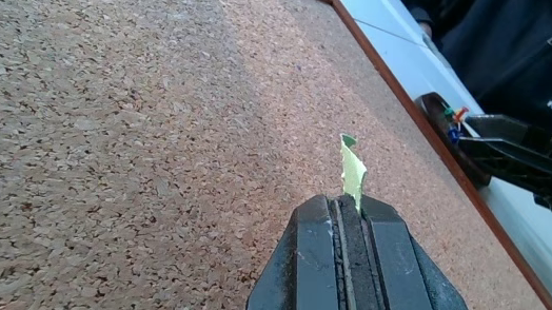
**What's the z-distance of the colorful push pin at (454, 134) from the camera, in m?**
Approximately 0.310 m

